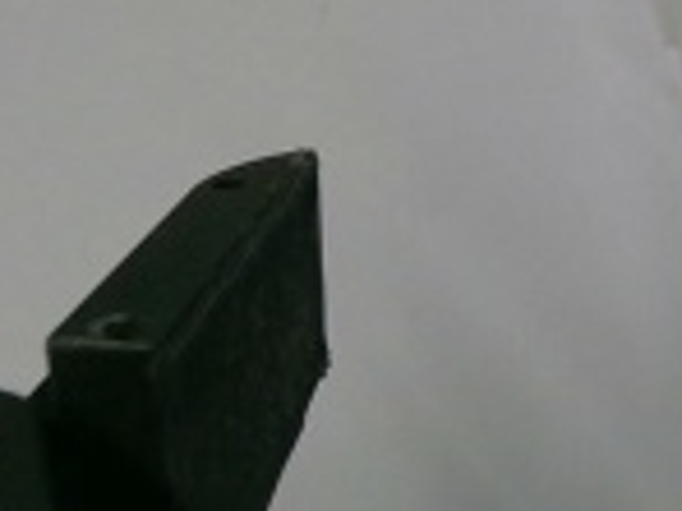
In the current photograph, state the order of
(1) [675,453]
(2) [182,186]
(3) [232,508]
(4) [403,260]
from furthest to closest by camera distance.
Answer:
1. (2) [182,186]
2. (4) [403,260]
3. (1) [675,453]
4. (3) [232,508]

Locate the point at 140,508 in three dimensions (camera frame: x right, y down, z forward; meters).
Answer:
(-0.013, 0.017, 0.075)

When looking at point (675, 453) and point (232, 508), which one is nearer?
point (232, 508)

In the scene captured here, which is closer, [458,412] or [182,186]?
[458,412]

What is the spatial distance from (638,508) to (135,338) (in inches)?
4.70

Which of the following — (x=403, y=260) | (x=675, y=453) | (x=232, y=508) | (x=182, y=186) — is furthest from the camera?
(x=182, y=186)

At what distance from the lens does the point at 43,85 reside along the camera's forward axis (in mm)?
243

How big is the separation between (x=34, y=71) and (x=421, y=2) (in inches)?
3.57

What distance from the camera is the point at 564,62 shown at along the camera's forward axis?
0.218m

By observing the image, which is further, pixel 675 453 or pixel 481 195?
pixel 481 195

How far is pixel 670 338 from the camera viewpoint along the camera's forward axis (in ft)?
0.590

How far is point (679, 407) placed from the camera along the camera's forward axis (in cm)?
17.3

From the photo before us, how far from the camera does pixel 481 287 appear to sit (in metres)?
0.194

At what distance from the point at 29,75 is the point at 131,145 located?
0.035 meters

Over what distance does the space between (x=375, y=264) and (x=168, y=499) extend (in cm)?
12.8

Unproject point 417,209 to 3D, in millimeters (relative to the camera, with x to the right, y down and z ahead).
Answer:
(16, -9, 206)

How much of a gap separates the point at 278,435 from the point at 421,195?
0.120 meters

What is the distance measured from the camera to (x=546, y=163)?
0.205 m

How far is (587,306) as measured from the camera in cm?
18.7

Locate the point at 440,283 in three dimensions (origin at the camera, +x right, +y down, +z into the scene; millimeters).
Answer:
(20, 5, 196)

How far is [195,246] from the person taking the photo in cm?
8.5

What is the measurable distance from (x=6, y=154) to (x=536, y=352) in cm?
12.5

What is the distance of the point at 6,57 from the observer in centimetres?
25.0
